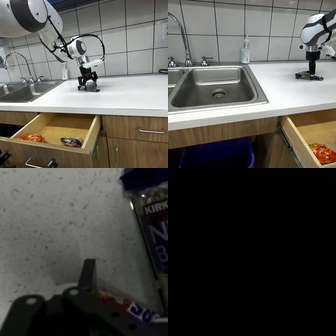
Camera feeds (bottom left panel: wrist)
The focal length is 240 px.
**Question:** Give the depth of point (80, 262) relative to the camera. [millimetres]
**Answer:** 177 mm

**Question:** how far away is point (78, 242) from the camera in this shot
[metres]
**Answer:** 0.174 m

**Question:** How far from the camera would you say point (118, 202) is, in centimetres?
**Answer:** 16.4 cm

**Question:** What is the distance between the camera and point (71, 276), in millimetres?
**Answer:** 181 mm

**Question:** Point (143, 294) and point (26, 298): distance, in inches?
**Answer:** 3.6 in

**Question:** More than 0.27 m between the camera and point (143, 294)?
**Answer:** no

